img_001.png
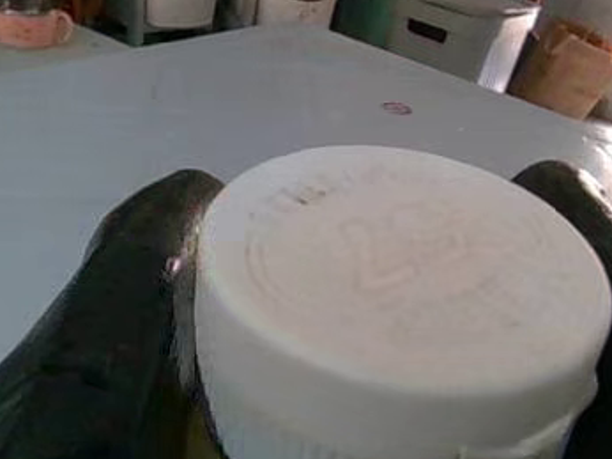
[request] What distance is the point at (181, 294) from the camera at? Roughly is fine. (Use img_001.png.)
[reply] 7 cm.
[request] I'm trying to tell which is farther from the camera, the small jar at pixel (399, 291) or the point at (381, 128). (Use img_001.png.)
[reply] The point at (381, 128) sits farther back.
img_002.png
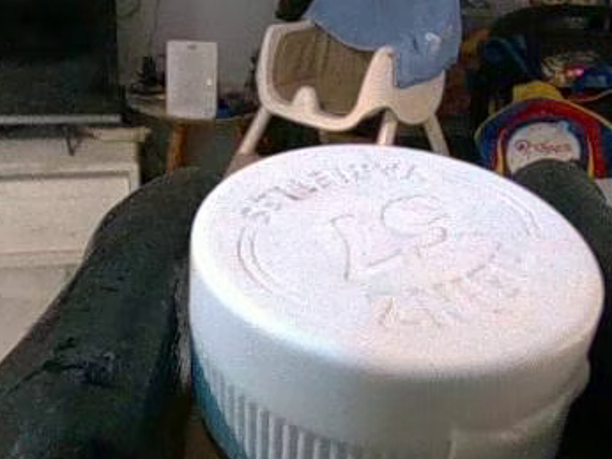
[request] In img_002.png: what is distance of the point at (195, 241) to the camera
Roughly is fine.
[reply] Roughly 6 cm.
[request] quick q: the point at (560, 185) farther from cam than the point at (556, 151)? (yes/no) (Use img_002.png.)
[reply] No
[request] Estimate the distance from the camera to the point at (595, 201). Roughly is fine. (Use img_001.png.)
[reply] It's about 8 cm away.
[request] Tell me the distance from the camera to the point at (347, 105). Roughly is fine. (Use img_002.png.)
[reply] I'd estimate 143 cm.
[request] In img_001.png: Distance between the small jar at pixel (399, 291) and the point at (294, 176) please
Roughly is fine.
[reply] Approximately 2 cm.
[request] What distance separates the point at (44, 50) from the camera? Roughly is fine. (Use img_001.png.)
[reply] Maybe 116 cm.
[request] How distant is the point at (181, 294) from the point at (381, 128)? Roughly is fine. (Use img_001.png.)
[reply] Straight line: 48 cm.
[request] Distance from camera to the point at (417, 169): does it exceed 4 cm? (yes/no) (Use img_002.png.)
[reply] Yes
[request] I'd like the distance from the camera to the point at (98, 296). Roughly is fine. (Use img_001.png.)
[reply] Maybe 6 cm.
